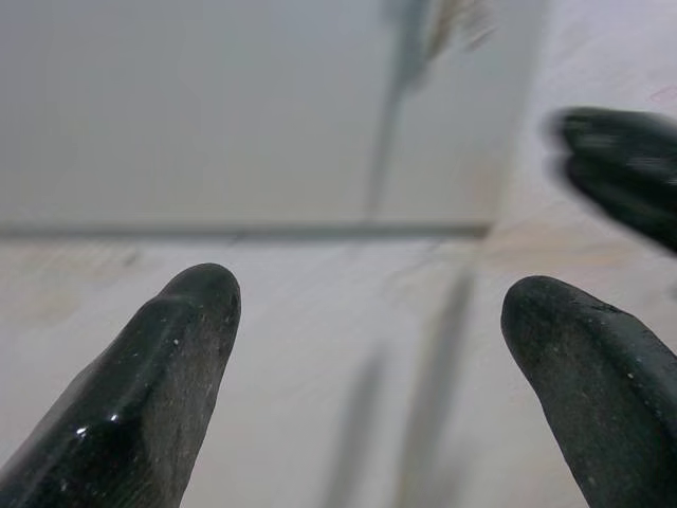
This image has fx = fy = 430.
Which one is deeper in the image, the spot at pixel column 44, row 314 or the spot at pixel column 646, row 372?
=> The spot at pixel column 44, row 314.
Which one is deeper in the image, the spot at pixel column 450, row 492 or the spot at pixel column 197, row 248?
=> The spot at pixel column 450, row 492.
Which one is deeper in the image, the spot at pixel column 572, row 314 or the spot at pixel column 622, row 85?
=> The spot at pixel column 622, row 85.
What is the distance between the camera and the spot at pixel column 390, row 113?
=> 21.0 cm.
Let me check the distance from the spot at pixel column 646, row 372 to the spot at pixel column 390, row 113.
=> 17.3 cm.
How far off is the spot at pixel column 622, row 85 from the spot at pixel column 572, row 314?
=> 21.9 cm.
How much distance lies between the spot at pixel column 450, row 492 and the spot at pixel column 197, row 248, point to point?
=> 30.7 cm.
